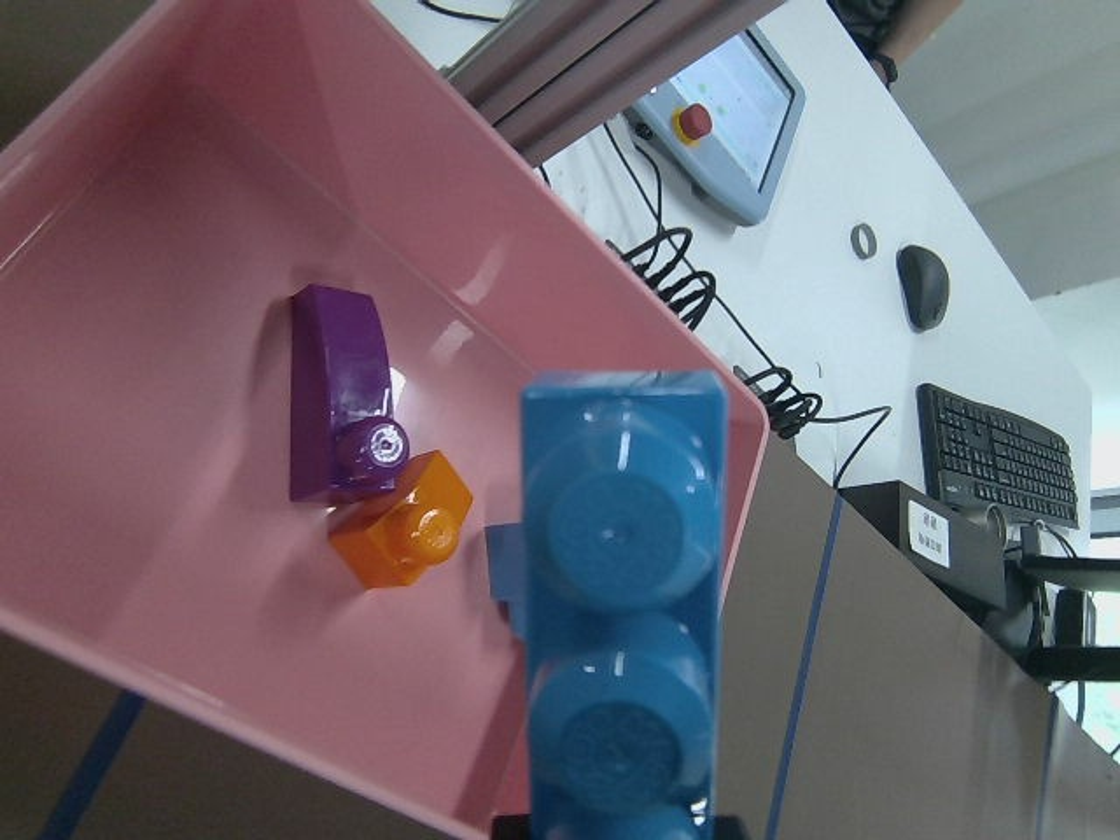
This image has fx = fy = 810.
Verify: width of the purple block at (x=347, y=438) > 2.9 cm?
Yes
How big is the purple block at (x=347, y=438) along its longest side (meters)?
Roughly 0.094 m
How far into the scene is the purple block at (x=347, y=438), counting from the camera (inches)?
Roughly 12.9 in
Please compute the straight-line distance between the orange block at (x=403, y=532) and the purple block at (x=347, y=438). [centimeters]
Roughly 4.4 cm
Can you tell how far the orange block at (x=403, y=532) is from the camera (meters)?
Roughly 0.332 m
